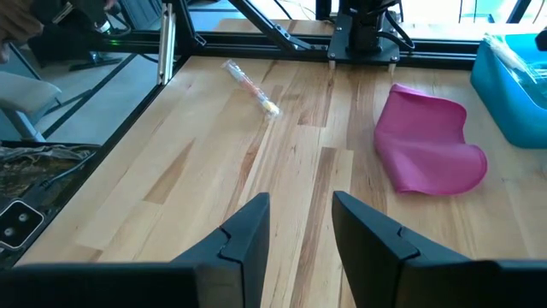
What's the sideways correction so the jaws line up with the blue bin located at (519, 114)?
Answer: Right: 29.0 cm
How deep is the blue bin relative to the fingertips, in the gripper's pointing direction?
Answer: About 24.6 cm
